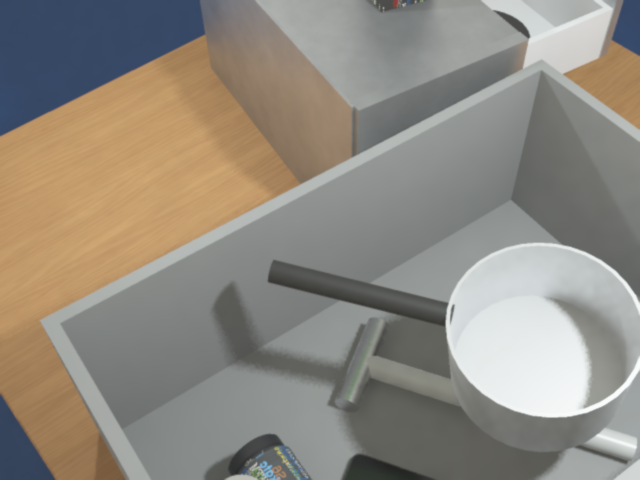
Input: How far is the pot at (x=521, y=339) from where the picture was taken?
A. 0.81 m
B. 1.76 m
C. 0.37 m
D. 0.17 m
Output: A
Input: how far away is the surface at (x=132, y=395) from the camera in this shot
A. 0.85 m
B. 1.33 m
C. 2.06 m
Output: A
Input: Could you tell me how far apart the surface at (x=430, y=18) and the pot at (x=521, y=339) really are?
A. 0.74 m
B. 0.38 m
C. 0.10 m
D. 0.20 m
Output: B
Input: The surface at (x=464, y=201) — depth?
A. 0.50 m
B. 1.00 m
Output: B
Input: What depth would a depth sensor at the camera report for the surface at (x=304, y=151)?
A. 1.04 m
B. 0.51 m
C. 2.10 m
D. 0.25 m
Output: A
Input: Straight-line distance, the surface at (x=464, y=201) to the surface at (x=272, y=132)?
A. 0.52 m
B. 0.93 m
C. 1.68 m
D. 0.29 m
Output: D
